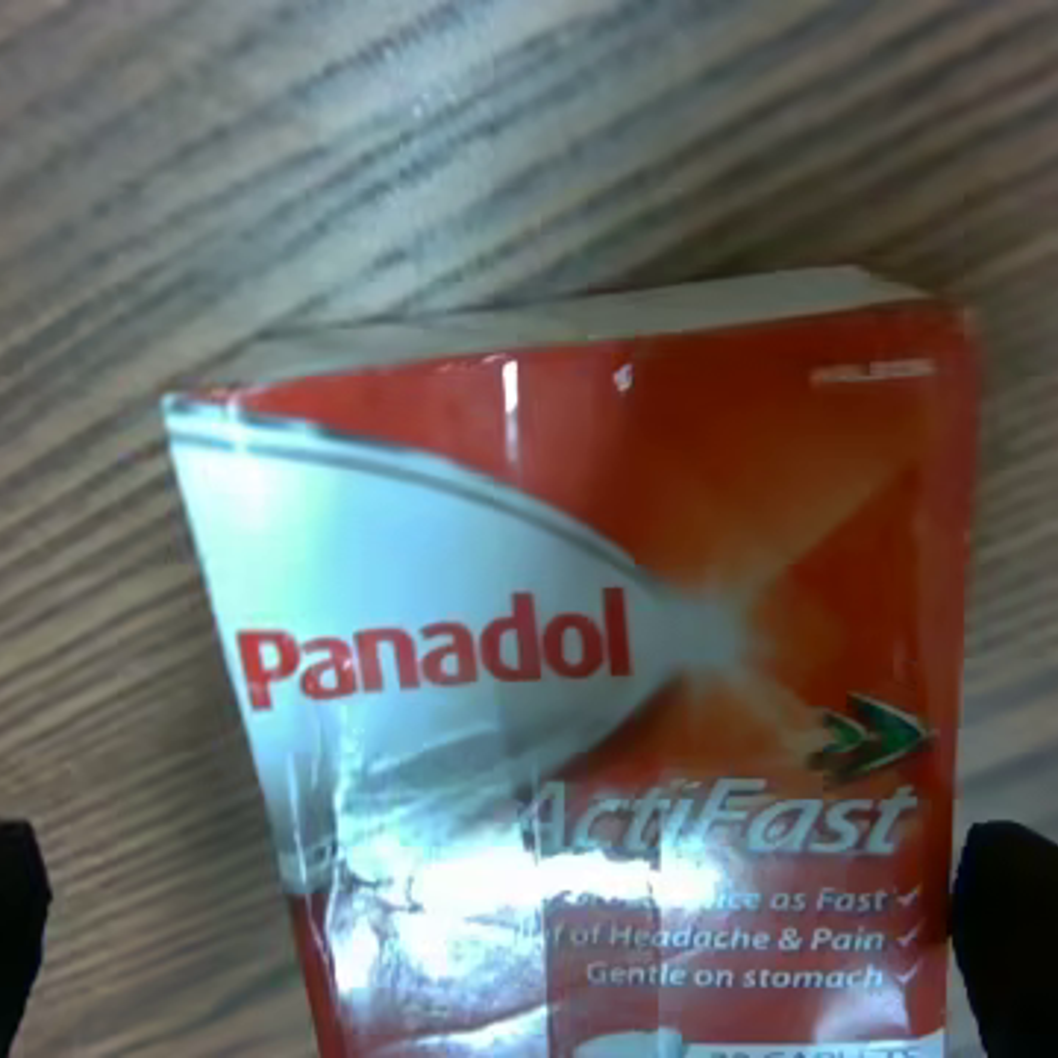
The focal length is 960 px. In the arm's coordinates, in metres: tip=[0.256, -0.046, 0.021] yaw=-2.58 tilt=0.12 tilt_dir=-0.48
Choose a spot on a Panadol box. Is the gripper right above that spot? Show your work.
Panadol box: pixel (583, 648)
Where the gripper would land: (485, 858)
Gap right in the picture ≈ 0.009 m
Gap up in the picture ≈ 0.024 m
Picture right, in the arm's axes = (cos(yaw), sin(yaw)) = (cos(-2.58), sin(-2.58)) = (-0.846, -0.533)
Picture up, in the arm's axes = (-sin(yaw), cos(yaw)) = (0.533, -0.846)
Move = gap right × picture right + gap up × picture up = 0.009 × (-0.846, -0.533) + 0.024 × (0.533, -0.846) = (0.005, -0.025) m
Goal = tip + move = (0.256, -0.046) + (0.005, -0.025) = (0.261, -0.071) m
Distance to move = √(0.005² + (-0.025)²) = 0.025 m
Lined up (within 0.02 m)? 0.025 ≥ 0.02, so no
